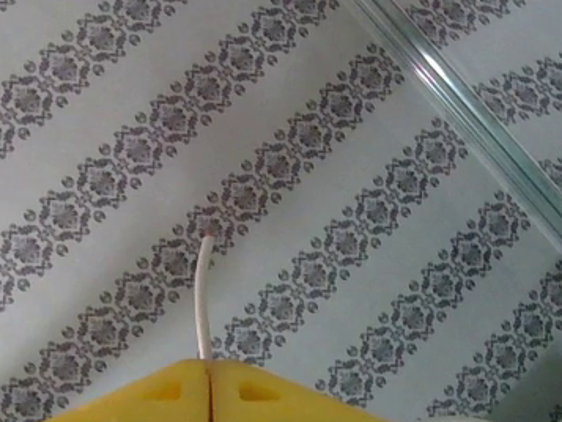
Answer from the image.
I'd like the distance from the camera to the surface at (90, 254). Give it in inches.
I'd say 28.8 inches.
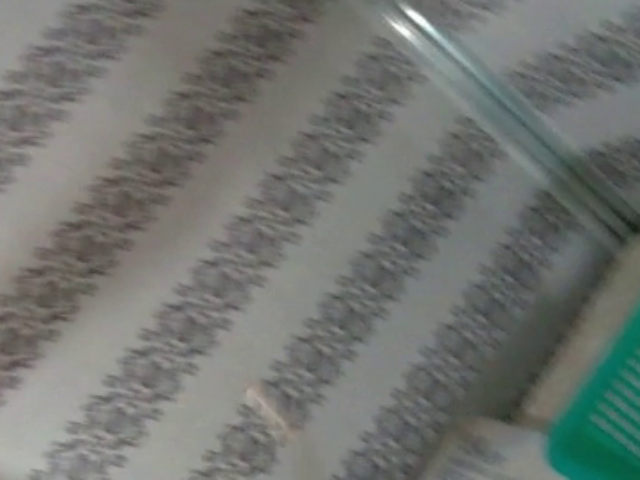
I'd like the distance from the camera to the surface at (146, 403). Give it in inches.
I'd say 28.2 inches.
